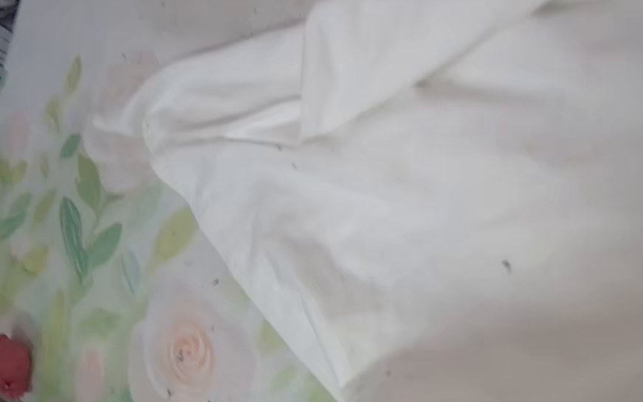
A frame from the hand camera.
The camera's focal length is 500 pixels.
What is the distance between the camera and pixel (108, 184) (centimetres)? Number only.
40.8

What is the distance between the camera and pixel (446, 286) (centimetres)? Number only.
23.6

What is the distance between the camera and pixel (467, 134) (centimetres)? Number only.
23.3

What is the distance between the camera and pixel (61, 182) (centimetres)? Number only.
44.2

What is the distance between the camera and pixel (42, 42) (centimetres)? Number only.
48.3

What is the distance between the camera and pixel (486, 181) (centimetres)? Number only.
22.7

